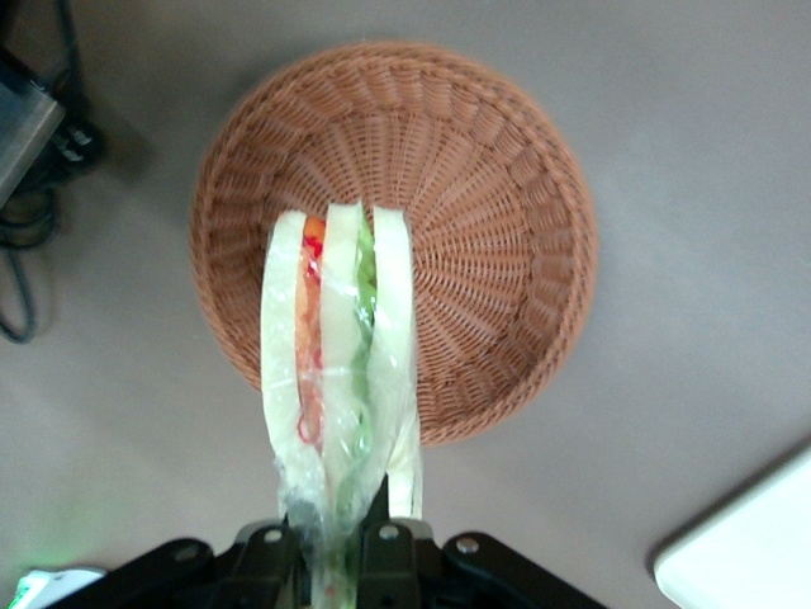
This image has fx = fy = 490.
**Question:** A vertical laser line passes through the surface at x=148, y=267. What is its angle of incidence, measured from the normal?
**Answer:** 0 degrees.

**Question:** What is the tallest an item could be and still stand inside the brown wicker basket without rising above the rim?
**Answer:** 4.4 cm.

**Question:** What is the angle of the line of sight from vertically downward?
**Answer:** 19 degrees.

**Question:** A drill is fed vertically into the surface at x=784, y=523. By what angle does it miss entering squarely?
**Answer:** 3 degrees.

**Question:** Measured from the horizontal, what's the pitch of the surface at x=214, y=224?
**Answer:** 57 degrees.

